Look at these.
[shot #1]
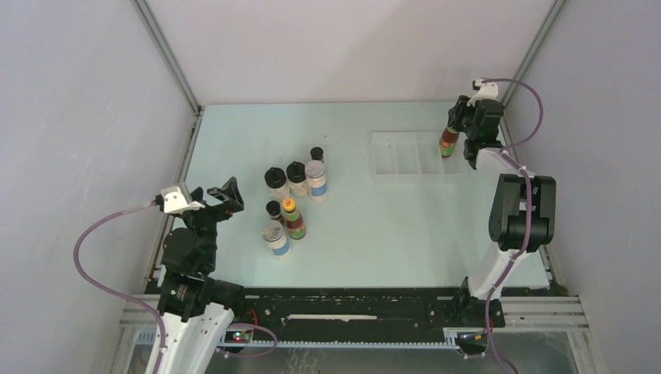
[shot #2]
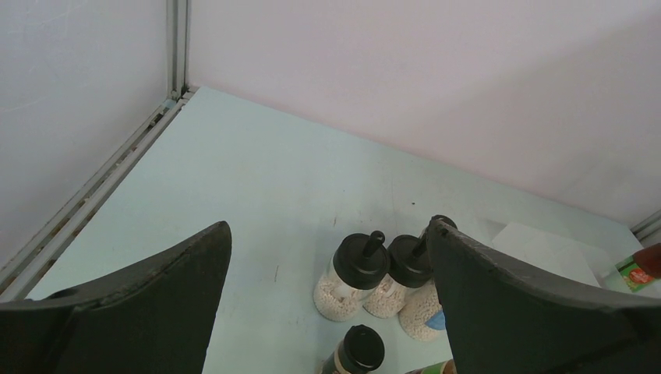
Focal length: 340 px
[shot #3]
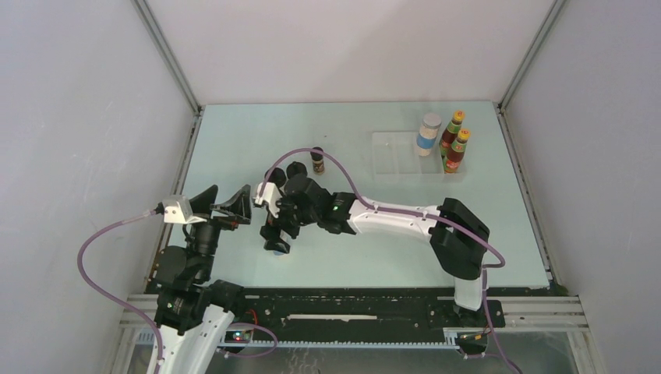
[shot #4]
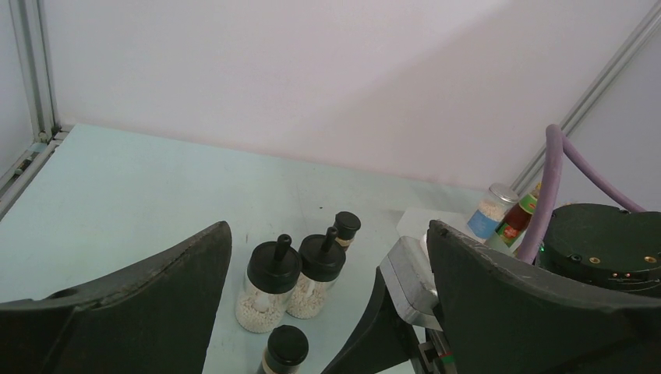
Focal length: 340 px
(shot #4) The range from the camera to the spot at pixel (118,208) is 0.513 metres.
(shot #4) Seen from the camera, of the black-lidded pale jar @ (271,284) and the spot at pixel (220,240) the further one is the black-lidded pale jar @ (271,284).
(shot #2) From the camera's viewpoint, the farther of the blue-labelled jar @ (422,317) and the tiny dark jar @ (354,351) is the blue-labelled jar.
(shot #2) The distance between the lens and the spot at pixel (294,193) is 0.566 metres.
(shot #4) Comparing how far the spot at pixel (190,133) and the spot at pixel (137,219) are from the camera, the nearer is the spot at pixel (137,219).
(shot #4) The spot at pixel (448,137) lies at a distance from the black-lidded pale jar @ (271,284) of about 0.661 metres.
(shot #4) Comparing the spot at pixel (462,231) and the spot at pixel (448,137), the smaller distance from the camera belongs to the spot at pixel (462,231).
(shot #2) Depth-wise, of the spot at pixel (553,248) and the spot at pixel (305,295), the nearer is the spot at pixel (305,295).
